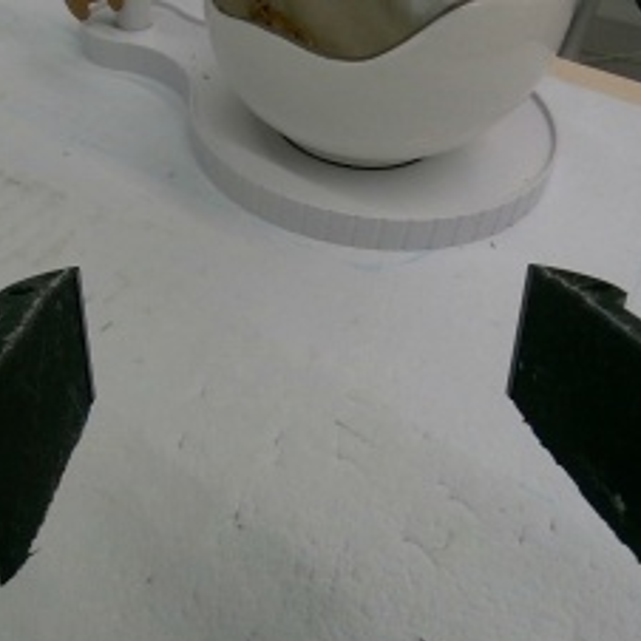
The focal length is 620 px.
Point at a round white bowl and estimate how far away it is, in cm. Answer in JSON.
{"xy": [387, 109], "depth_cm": 20.9}
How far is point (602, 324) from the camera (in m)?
0.09
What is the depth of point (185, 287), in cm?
22.3
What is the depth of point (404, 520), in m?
0.17
